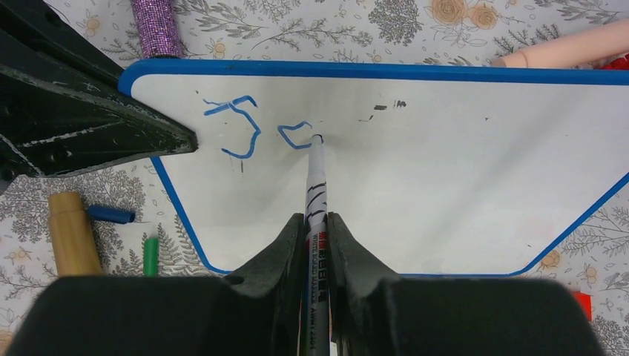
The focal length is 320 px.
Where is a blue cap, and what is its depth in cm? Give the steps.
Location: (103, 214)
Endpoints: (87, 211), (133, 219)
Apparent span = √((133 − 87)² + (219 − 211)²) = 47 px
True span ≈ 4.6 cm
Distance = focal length × true span / apparent span = 320 × 4.6 / 47 = 31.3 cm
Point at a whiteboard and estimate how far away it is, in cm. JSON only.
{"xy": [475, 163], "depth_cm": 19.1}
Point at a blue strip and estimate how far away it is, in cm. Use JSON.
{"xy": [313, 70], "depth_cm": 14.8}
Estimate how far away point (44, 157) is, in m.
0.162
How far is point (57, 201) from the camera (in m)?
0.297
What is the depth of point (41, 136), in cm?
15.6
